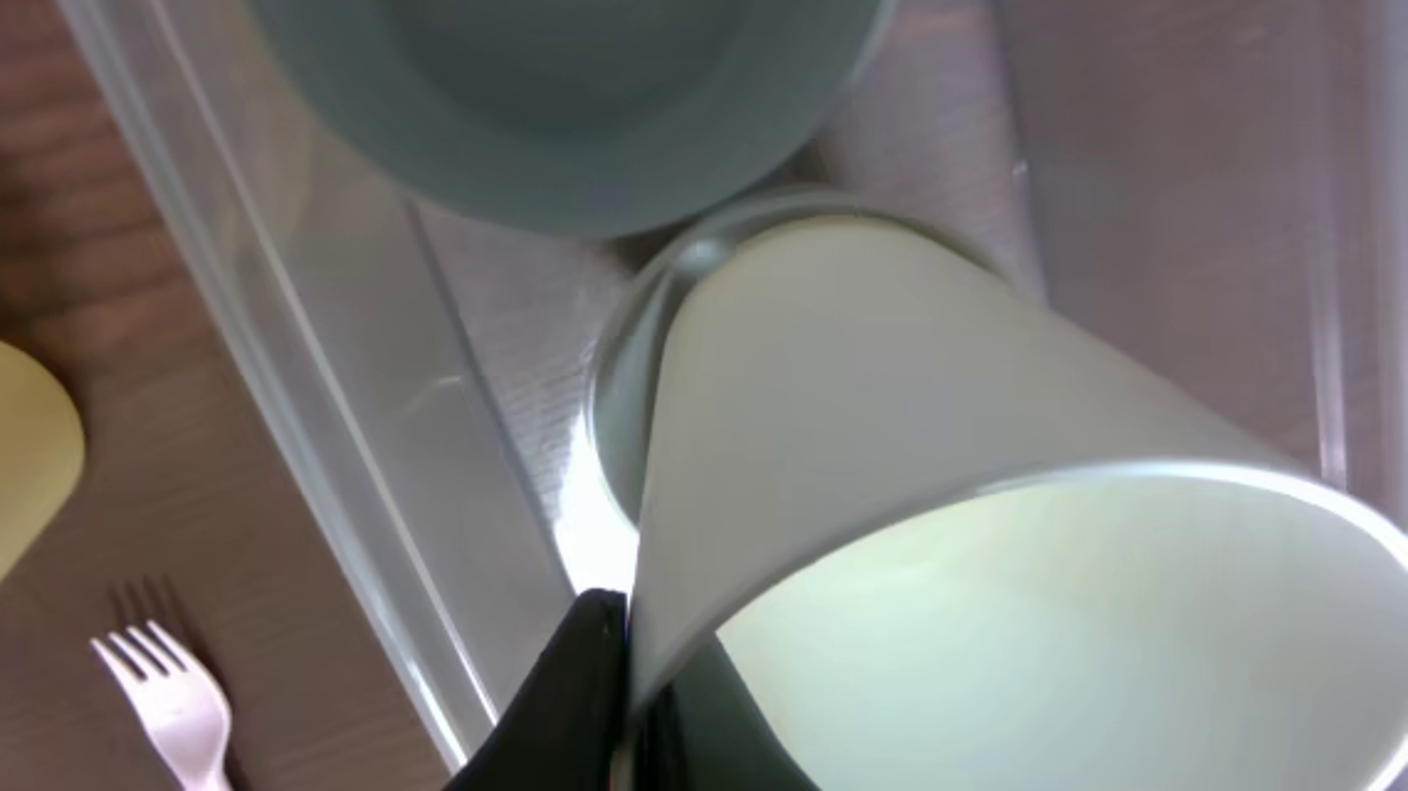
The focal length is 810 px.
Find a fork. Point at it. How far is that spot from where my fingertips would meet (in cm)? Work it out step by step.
Where the fingertips would meet: pixel (615, 629), depth ~ 9.5 cm
Fork: pixel (169, 688), depth ~ 23.9 cm
Forward = object depth - fingertip depth = 23.9 - 9.5 = 14.4 cm
Right of the fingertips ~ -13.6 cm
Down from the fingertips ~ 6.9 cm
Straight-line distance = sqrt(forward**2 + right**2 + down**2) = sqrt(14.4**2 + (-13.6)**2 + 6.9**2) = 21.0 cm
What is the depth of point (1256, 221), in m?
0.234
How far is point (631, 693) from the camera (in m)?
0.074
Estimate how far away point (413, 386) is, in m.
0.223
